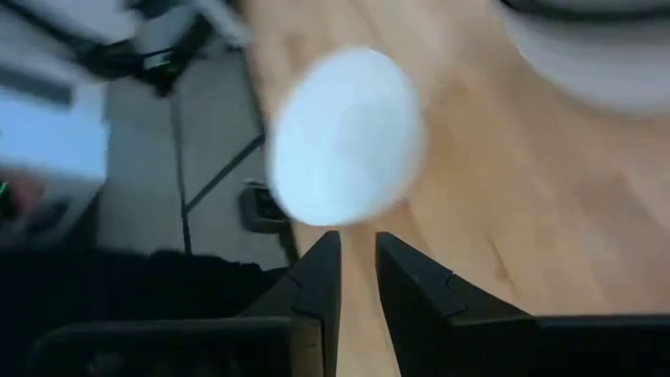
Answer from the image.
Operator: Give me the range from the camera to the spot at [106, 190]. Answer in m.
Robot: 3.33 metres
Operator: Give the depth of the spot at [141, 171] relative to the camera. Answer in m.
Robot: 2.80 metres
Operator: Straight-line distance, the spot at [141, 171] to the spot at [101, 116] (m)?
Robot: 1.54 metres
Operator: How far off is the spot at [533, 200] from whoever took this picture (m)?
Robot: 0.24 metres
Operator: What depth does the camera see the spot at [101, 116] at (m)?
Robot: 3.76 metres
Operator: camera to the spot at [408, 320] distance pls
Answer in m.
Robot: 0.08 metres
